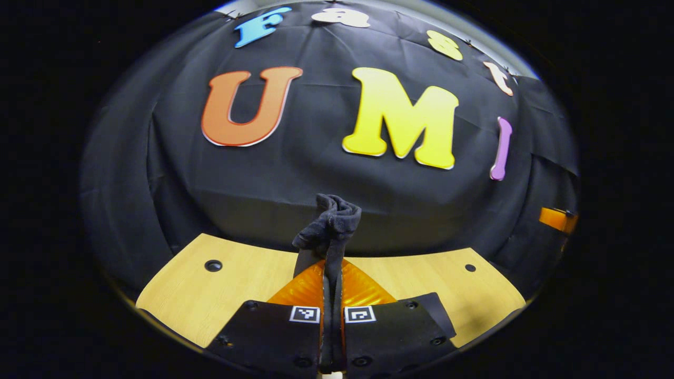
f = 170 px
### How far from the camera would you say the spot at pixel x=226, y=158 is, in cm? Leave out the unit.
38.8

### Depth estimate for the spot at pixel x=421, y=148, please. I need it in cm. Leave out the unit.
39.7

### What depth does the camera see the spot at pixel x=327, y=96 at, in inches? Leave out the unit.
14.5

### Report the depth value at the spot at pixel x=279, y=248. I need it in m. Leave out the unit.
0.488

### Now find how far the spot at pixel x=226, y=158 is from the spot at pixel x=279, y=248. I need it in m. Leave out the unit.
0.347

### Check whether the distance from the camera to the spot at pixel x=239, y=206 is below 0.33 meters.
Nope.

